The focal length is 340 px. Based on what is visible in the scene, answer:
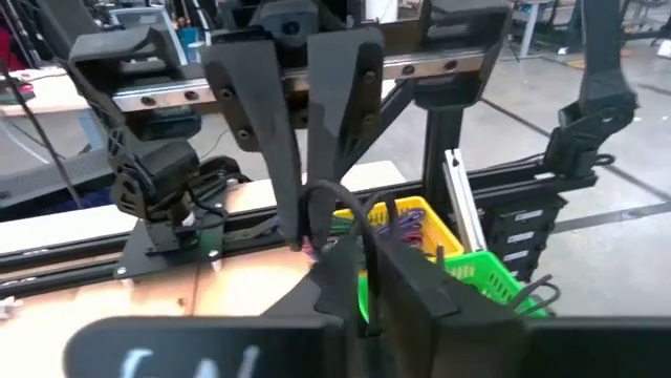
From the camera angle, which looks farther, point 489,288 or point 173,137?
point 489,288

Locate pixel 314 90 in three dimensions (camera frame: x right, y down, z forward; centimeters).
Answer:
(-0.9, -3.9, 13.1)

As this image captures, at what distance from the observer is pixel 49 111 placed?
1.309 meters

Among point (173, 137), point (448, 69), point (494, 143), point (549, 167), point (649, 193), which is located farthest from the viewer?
point (494, 143)

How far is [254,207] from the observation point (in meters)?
0.531

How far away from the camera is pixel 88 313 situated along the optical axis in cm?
38.1

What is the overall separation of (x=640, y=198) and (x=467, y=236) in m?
2.048

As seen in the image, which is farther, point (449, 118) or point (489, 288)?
point (449, 118)

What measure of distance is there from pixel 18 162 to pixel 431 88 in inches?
90.31

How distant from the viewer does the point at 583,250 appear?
1.514m

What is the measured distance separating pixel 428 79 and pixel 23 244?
59.3cm

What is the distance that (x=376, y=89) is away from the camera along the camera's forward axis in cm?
14.7

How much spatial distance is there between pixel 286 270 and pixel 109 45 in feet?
1.079

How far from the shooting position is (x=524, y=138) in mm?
2469

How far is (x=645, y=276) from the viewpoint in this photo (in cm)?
137.7

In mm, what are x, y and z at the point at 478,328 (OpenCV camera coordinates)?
(20, 19, 47)

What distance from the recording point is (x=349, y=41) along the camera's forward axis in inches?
5.17
